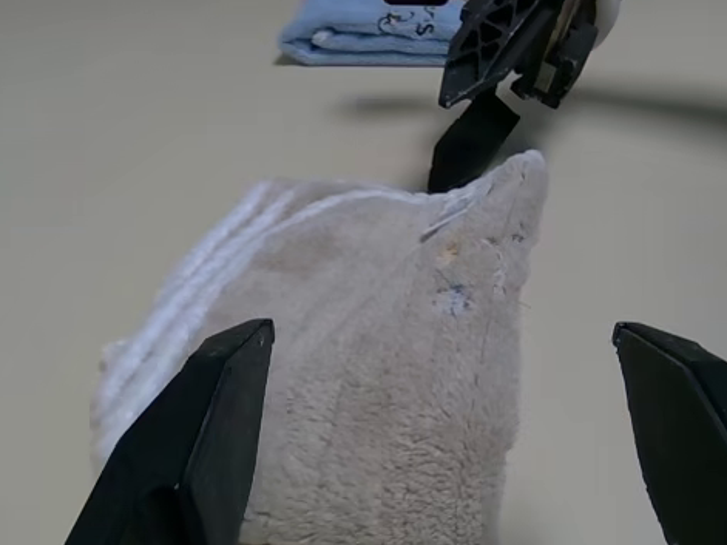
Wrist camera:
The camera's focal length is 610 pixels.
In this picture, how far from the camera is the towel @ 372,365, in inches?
7.3in.
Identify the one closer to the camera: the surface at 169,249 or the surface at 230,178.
The surface at 169,249.
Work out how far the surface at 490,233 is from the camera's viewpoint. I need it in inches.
8.3in.
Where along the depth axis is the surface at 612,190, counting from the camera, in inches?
12.7in.
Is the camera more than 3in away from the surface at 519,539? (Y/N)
Y.
